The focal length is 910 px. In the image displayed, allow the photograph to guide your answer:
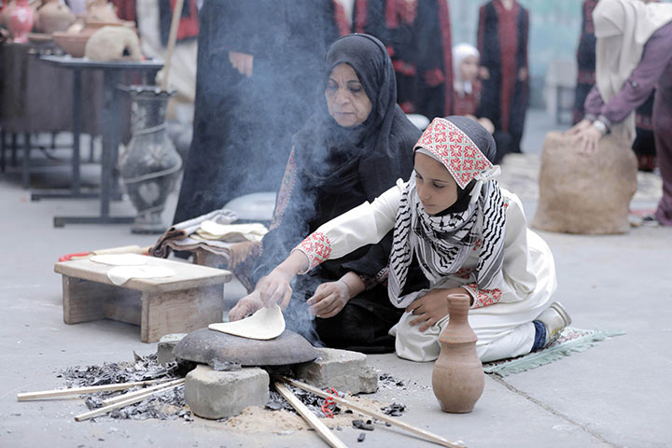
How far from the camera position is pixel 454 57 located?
34.7ft

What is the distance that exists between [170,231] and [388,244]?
3.69ft

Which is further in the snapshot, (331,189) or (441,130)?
(331,189)

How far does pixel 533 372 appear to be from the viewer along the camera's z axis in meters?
3.34

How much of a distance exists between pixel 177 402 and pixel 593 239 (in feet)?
13.8

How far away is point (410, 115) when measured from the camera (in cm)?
785

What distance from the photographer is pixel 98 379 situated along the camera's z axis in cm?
291

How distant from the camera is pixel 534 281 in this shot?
3420mm

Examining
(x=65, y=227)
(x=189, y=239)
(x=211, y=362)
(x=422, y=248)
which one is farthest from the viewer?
(x=65, y=227)

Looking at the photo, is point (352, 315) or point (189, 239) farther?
point (189, 239)

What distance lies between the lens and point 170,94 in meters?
5.79

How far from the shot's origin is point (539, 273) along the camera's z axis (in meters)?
3.58

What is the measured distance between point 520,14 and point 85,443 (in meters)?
9.28

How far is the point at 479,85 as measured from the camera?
423 inches

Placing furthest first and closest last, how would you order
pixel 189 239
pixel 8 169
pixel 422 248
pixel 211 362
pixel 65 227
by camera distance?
pixel 8 169
pixel 65 227
pixel 189 239
pixel 422 248
pixel 211 362

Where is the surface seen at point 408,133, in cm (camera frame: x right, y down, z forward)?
(29, -37, 368)

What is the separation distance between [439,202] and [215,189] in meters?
2.17

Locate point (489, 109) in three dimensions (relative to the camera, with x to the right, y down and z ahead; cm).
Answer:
(186, -138, 1096)

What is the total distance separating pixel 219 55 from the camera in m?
4.96

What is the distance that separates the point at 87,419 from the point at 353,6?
21.8ft

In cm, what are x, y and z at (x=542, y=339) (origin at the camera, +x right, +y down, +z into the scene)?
(82, 46, 358)

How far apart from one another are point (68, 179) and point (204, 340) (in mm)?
5848

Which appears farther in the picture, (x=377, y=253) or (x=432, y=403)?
(x=377, y=253)
